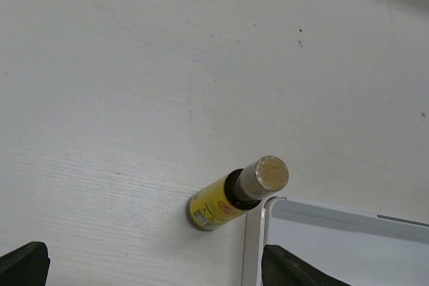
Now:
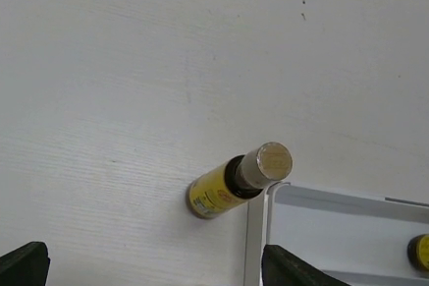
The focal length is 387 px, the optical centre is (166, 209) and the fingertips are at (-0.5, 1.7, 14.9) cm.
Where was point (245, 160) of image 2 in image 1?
[244, 173]
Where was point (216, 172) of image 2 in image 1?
[216, 184]
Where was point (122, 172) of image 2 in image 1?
[126, 184]
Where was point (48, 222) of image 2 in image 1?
[52, 229]
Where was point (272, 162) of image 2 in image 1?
[270, 174]
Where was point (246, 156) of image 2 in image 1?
[245, 169]
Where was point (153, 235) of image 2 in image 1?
[154, 245]
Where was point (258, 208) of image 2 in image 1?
[255, 222]
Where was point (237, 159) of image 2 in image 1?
[236, 172]
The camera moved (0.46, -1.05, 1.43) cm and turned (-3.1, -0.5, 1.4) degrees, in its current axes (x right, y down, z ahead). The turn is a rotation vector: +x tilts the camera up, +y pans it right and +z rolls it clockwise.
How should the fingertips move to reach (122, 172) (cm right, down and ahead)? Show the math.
Match in image 1: (126, 184)
Lens distortion: small
Corrected for the turn = (126, 184) rotated by (3.1, 0.5, -1.4) degrees = (128, 164)
Parallax in y = 164 - 172 = -8 px, too small to triangulate
Depth by eye ~ 39.3 cm
Right of the camera = (x - centre x) * depth / focal length = (122 - 166) * 39.3 / 387 = -4.5 cm
Down from the camera = (y - centre y) * depth / focal length = (172 - 209) * 39.3 / 387 = -3.8 cm
Offset = (right, down, depth) - fingertips = (-4.5, -3.8, 39.3) - (-0.5, 1.7, 14.9) = (-4.0, -5.5, 24.4) cm
Between the fingers? no
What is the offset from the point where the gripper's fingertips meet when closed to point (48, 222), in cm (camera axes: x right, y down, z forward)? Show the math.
Match in image 1: (52, 229)
Lens distortion: small
Corrected for the turn = (52, 229) rotated by (3.1, 0.5, -1.4) degrees = (56, 211)
Parallax in y = 211 - 222 = -11 px
Pixels from centre = 211 - 209 = 2 px
Depth = (focal length * move down - pixels from centre * move ahead) / parallax = (387 * (-1.05) - 2 * 1.43) / (-11) = (-406.35 - 2.86) / (-11) = -409.21 / (-11) = 37.2 cm
Right of the camera = (x - centre x) * depth / focal length = (48 - 166) * 37.2 / 387 = -11.3 cm
Down from the camera = (y - centre y) * depth / focal length = (222 - 209) * 37.2 / 387 = 1.2 cm
Offset = (right, down, depth) - fingertips = (-11.3, 1.2, 37.2) - (-0.5, 1.7, 14.9) = (-10.8, -0.5, 22.3) cm
Between the fingers? no
